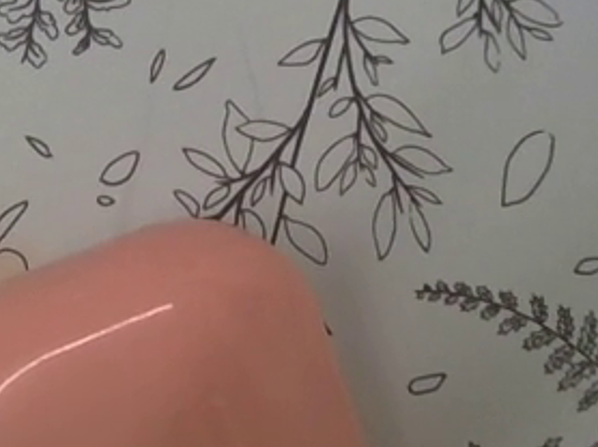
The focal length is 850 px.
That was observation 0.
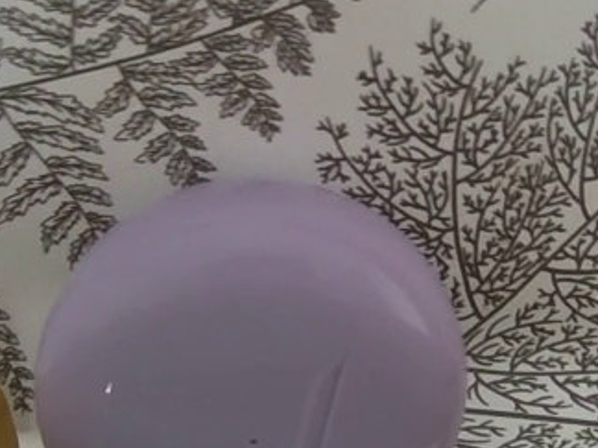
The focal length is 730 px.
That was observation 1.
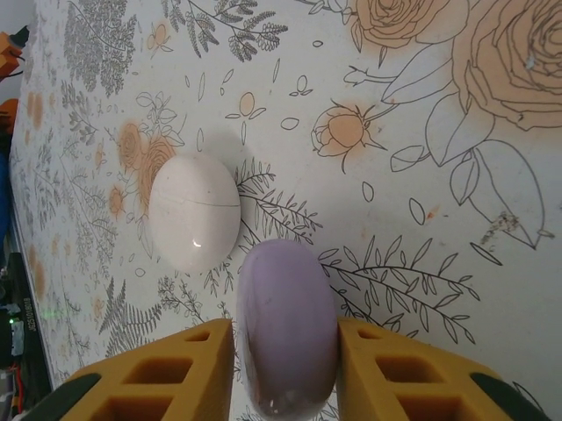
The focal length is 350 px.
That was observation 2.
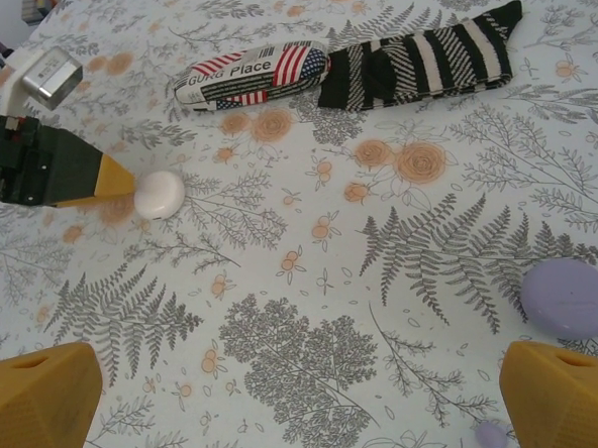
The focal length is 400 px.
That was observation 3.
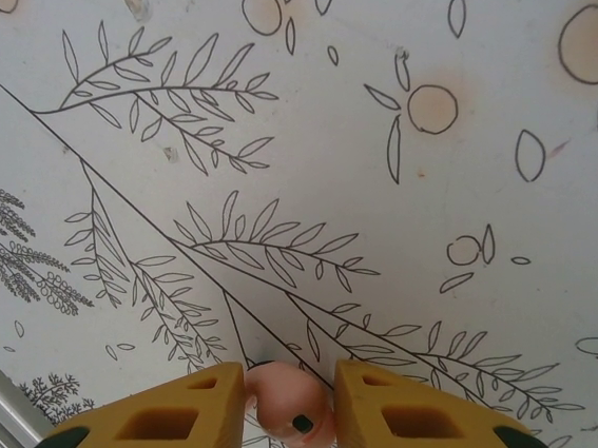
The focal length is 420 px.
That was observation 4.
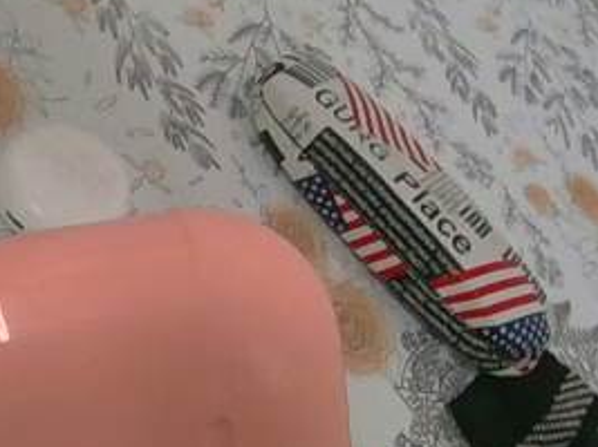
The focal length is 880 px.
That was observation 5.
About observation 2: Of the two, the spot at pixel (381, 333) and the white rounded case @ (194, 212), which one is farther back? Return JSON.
{"result": "white rounded case @ (194, 212)"}
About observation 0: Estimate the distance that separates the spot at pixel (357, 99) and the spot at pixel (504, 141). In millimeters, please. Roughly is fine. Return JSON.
{"result_mm": 19}
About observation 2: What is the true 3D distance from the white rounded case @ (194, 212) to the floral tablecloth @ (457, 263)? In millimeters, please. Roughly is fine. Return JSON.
{"result_mm": 88}
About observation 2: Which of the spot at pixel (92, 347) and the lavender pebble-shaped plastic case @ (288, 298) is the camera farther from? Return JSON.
{"result": "spot at pixel (92, 347)"}
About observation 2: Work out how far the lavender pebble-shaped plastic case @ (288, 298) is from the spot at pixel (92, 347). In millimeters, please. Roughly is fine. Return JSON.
{"result_mm": 231}
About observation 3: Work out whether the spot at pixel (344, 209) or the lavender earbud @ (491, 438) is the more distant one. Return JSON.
{"result": "spot at pixel (344, 209)"}
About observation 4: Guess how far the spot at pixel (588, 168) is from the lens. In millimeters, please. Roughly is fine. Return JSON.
{"result_mm": 69}
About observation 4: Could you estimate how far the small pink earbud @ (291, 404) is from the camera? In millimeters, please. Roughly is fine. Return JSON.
{"result_mm": 85}
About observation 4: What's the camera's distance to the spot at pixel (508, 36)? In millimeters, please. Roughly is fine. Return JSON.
{"result_mm": 65}
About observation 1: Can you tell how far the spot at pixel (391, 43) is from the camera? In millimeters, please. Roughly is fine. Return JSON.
{"result_mm": 85}
